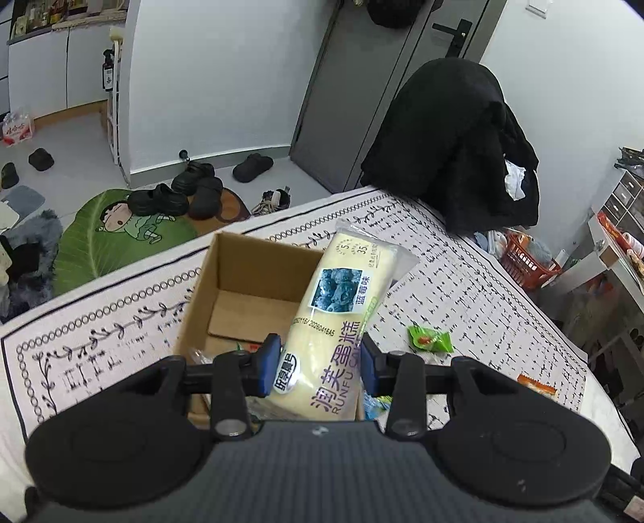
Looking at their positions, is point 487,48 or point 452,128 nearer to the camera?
point 452,128

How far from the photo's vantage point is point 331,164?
1.442 meters

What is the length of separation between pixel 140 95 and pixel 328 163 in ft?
3.137

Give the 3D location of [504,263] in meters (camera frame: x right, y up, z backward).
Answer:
(0.441, 0.013, -0.614)

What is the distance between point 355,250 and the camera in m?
0.161

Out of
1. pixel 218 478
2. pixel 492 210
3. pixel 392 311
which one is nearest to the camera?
pixel 218 478

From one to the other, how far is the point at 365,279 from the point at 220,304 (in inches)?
9.82

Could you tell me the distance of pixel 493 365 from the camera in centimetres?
39.2

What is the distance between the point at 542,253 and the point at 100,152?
193.7cm

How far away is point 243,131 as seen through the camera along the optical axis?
1.322 meters

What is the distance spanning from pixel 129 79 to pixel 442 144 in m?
1.077

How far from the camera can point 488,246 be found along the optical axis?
24.39 inches

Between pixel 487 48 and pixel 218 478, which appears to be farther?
pixel 487 48

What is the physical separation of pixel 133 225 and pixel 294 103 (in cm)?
100.1

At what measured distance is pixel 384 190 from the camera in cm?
64.4

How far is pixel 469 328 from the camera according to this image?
0.434 m

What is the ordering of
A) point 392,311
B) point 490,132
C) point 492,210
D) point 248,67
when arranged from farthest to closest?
point 248,67 > point 492,210 > point 490,132 > point 392,311

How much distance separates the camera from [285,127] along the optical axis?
1480 millimetres

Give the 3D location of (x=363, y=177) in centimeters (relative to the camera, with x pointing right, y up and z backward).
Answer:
(11.6, 23.6, -74.3)

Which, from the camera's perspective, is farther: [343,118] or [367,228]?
[343,118]

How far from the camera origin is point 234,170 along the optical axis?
134.1cm

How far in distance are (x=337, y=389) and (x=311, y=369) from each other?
16 mm

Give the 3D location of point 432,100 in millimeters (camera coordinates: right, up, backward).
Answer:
(241, 356, -529)
